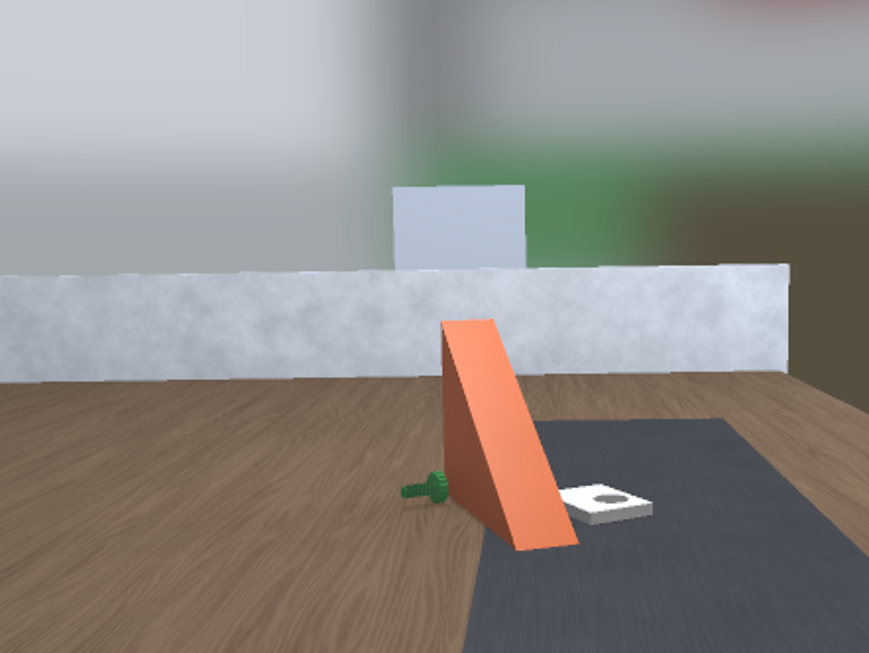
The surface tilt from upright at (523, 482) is 52 degrees.
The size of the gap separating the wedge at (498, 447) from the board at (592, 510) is 0.014 m.
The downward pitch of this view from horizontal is 4 degrees.
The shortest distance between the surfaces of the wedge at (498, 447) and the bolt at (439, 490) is 0.008 m.
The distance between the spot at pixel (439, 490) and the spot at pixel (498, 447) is 0.081 m.
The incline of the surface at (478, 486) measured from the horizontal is 90 degrees.
